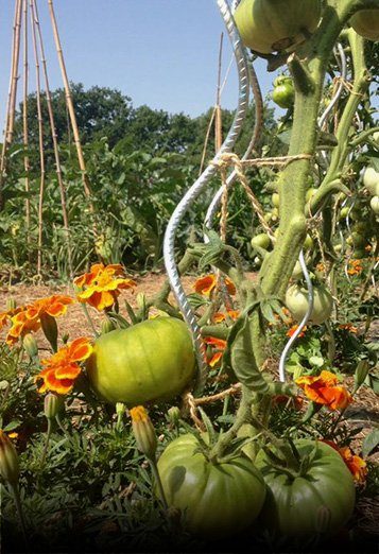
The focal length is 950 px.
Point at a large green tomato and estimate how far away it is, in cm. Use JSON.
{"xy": [142, 362], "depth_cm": 74.0}
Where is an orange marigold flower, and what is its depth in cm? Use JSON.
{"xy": [34, 315], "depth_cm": 80.7}
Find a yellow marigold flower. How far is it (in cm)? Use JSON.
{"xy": [64, 366], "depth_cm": 74.2}
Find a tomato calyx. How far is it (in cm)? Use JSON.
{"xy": [290, 459], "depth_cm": 69.1}
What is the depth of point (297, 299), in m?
0.975
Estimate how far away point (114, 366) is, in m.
0.746
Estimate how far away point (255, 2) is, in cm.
67.6
